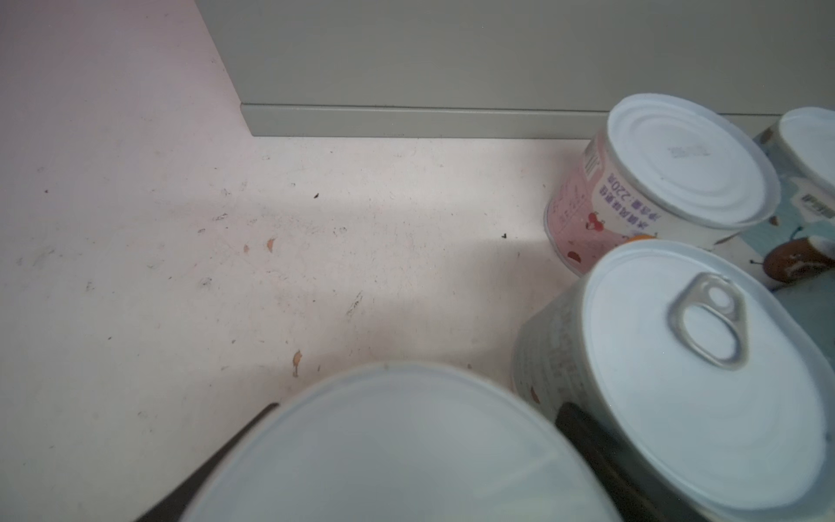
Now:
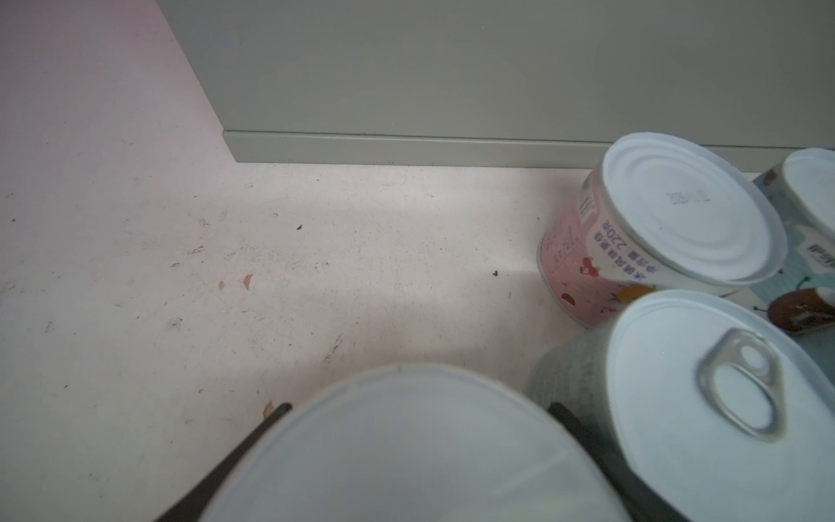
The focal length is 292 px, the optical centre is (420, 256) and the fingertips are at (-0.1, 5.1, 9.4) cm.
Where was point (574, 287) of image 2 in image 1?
[580, 244]
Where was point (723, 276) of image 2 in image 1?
[721, 220]
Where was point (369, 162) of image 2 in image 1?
[380, 135]
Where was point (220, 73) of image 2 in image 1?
[241, 45]
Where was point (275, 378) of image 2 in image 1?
[302, 330]
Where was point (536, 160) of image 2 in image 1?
[541, 130]
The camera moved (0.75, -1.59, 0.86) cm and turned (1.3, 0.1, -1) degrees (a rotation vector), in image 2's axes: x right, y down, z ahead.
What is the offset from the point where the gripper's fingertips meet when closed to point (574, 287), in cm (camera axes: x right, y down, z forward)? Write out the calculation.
In image 1: (580, 244)
Lens distortion: small, but non-square pixels can throw off triangulation
Depth: about 14.8 cm
Right of the camera = (x - centre x) * depth / focal length = (574 - 420) * 14.8 / 292 = 7.8 cm
Down from the camera = (y - centre y) * depth / focal length = (287 - 256) * 14.8 / 292 = 1.6 cm
Offset = (right, down, depth) - fingertips = (7.8, 1.6, 14.8) - (-0.1, 5.1, 9.4) = (7.9, -3.5, 5.4) cm
Between the fingers? no
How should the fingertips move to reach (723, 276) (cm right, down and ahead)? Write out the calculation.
In image 1: (721, 220)
Lens distortion: small
Corrected for the turn = (721, 220) rotated by (-1.3, -0.1, 1) degrees = (720, 232)
Parallax in y = 232 - 276 = -44 px
Pixels from centre = 232 - 256 = -24 px
Depth = (focal length * move down - pixels from centre * move ahead) / parallax = (292 * (-1.59) - (-24) * 0.86) / (-44) = (-464.28 - (-20.64)) / (-44) = -443.64 / (-44) = 10.1 cm
Right of the camera = (x - centre x) * depth / focal length = (723 - 420) * 10.1 / 292 = 10.5 cm
Down from the camera = (y - centre y) * depth / focal length = (276 - 256) * 10.1 / 292 = 0.7 cm
Offset = (right, down, depth) - fingertips = (10.5, 0.7, 10.1) - (-0.1, 5.1, 9.4) = (10.6, -4.4, 0.7) cm
Between the fingers? no
